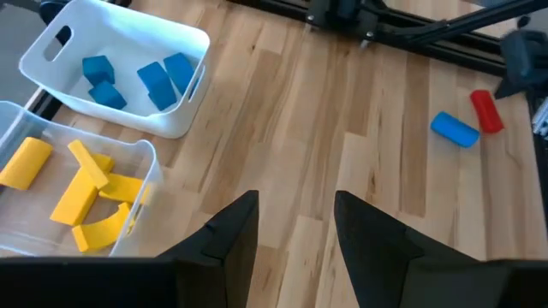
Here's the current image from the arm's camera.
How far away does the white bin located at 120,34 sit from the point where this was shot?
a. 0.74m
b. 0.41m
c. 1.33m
b.
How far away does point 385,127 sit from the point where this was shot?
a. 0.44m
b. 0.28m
a.
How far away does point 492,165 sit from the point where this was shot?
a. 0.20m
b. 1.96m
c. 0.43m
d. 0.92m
c.
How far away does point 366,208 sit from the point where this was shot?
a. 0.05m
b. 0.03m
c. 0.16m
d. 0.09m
d.
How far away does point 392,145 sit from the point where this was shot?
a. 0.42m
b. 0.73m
a.
